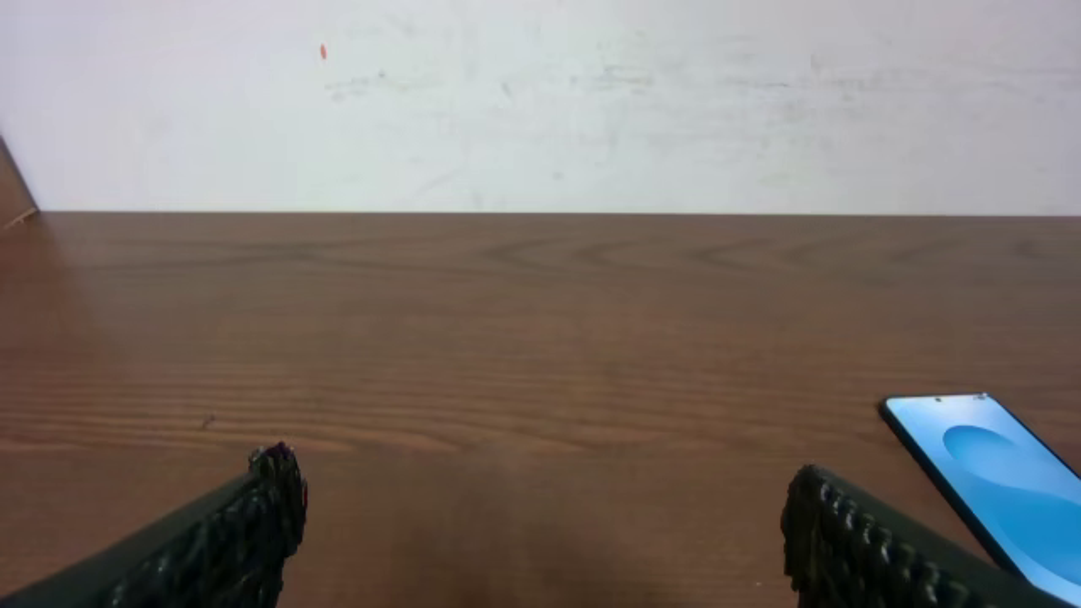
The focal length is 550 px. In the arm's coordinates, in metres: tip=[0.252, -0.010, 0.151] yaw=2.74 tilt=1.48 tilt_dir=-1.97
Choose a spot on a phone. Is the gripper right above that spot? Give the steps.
Phone: at (1007, 483)
Spot straight below the gripper: below the image
Error right in the image ≈ 0.254 m
Error up in the image ≈ 0.139 m
Image right, in the arm's axes = (cos(yaw), sin(yaw)) = (cos(2.74), sin(2.74)) = (-0.920, 0.391)
Image up, in the arm's axes = (-sin(yaw), cos(yaw)) = (-0.391, -0.920)
Move = error right × image right + error up × image up = 0.254 × (-0.920, 0.391) + 0.139 × (-0.391, -0.920) = (-0.288, -0.029) m
Goal = tip + move = (0.252, -0.010) + (-0.288, -0.029) = (-0.036, -0.039) m
Length of the move = √((-0.288)² + (-0.029)²) = 0.289 m
Lined up (within 0.02 m)? 0.289 ≥ 0.02, so no
